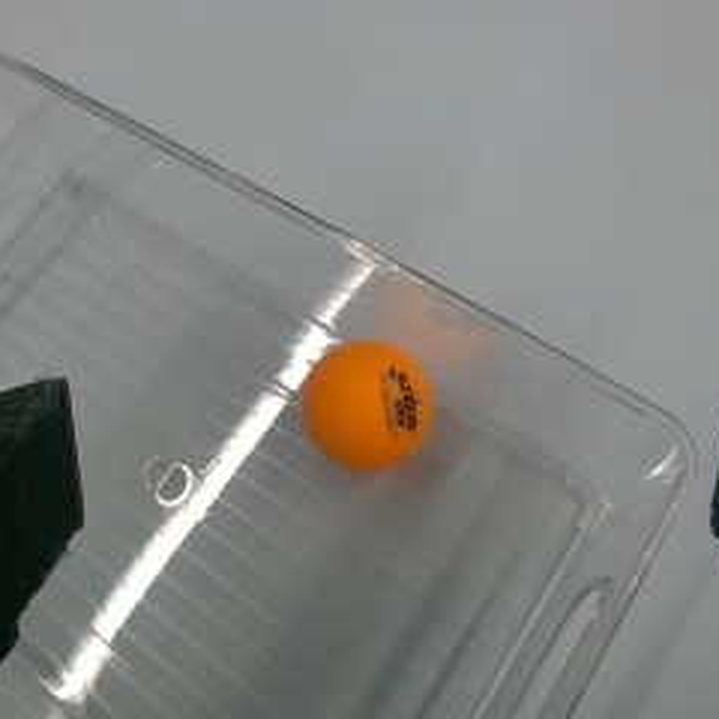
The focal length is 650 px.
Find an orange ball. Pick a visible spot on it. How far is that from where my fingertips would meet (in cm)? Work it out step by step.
Where the fingertips would meet: at (394, 403), depth: about 11.4 cm
Orange ball: at (366, 390), depth: about 19.0 cm
Forward = object depth - fingertip depth = 19.0 - 11.4 = 7.6 cm
Right of the fingertips: about -0.1 cm
Down from the fingertips: about 0.2 cm
Distance = sqrt(forward^2 + right^2 + down^2) = sqrt(7.6^2 + (-0.1)^2 + 0.2^2) = 7.6 cm
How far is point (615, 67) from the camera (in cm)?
27.1
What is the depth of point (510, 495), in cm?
21.9
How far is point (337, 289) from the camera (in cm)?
25.4
